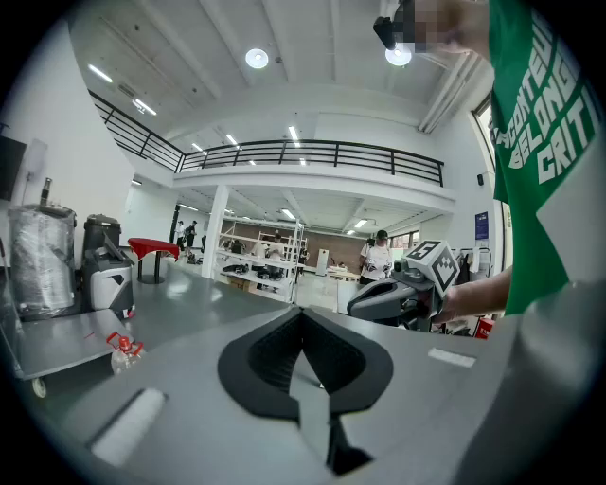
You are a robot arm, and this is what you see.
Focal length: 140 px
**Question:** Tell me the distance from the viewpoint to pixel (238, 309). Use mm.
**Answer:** around 2070mm

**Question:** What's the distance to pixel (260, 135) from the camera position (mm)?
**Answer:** around 5407mm

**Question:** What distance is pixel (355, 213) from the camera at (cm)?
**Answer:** around 412.4cm

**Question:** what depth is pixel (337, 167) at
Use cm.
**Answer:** around 256.3cm

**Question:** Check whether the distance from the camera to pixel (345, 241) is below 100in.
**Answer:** no

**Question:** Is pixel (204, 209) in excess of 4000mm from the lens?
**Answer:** yes

